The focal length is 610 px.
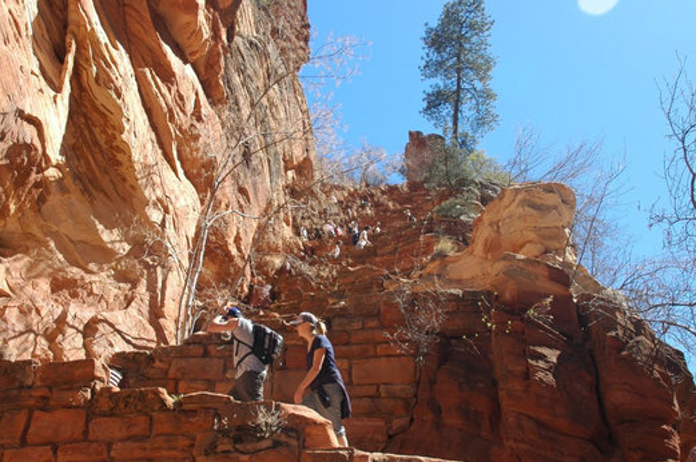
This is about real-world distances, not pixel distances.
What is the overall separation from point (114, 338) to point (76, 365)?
4.17m

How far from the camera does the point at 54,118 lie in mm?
8545

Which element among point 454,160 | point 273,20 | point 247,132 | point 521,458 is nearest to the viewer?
point 521,458

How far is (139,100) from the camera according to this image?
35.5 feet

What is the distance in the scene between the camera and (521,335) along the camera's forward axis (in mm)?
7004

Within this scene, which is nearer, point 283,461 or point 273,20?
point 283,461

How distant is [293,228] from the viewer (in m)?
18.1

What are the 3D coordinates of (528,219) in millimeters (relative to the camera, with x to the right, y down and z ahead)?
(3036, -189, 10377)

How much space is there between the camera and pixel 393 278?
433 inches

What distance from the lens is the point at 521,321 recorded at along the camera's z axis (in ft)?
23.5

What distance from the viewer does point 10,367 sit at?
17.0ft

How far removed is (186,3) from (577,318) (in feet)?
30.8

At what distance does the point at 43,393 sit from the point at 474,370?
438 cm

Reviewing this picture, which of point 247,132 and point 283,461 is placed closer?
point 283,461

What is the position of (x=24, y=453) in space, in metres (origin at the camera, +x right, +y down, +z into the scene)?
(-2.54, 1.75, 4.77)

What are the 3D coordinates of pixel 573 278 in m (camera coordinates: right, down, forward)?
(3.00, 0.63, 8.18)

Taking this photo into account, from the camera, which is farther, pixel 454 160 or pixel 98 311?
pixel 454 160

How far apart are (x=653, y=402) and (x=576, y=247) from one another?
6.34 metres

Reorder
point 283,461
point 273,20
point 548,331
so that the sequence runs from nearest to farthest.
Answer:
1. point 283,461
2. point 548,331
3. point 273,20

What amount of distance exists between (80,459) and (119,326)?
15.6 ft

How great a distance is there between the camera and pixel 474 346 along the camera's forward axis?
7.19m

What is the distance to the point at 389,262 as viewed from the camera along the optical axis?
639 inches

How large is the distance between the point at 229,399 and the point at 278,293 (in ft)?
31.7
